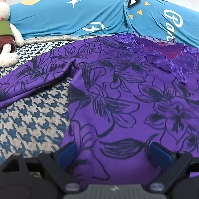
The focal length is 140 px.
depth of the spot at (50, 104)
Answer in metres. 0.220 metres
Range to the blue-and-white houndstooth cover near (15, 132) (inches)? 6.7 inches
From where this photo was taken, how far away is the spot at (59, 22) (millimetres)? 442 millimetres
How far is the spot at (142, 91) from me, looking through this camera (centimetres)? 23.3 centimetres
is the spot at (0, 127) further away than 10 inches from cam No
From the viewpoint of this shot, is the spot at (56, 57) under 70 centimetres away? Yes
